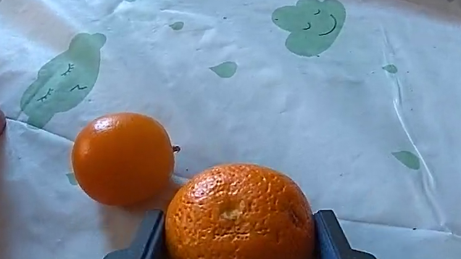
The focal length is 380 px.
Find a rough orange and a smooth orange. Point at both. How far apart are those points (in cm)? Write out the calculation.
Rough orange: pixel (239, 243), depth ≈ 9.5 cm
Smooth orange: pixel (123, 158), depth ≈ 12.9 cm
Difference in the image plane ≈ 4.5 cm
Depth difference = 12.9 - 9.5 = 3.4 cm
Straight-line distance = √(difference in the image plane² + depth difference²) = √(4.5² + 3.4²) = 5.6 cm
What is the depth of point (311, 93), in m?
0.18
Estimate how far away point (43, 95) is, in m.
0.18
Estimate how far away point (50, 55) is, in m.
0.21
